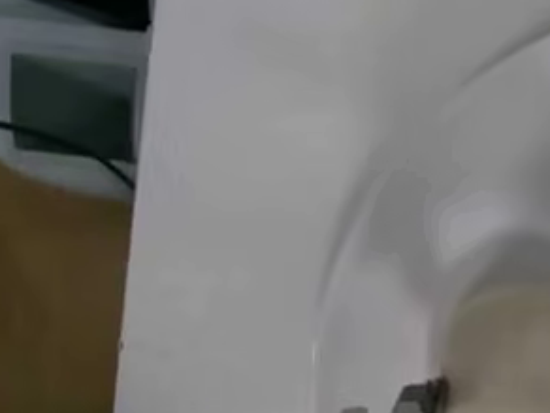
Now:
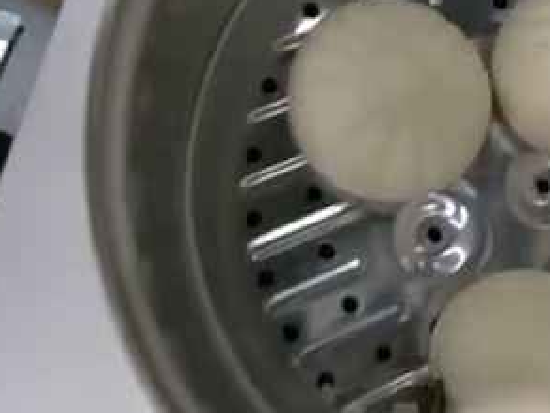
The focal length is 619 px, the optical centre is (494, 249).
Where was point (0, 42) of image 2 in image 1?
out of view
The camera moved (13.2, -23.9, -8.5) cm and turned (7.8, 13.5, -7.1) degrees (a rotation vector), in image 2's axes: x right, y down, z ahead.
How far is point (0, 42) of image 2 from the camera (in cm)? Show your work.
Same point in image 1: out of view, so can't triangulate
Estimated depth ~ 82.5 cm
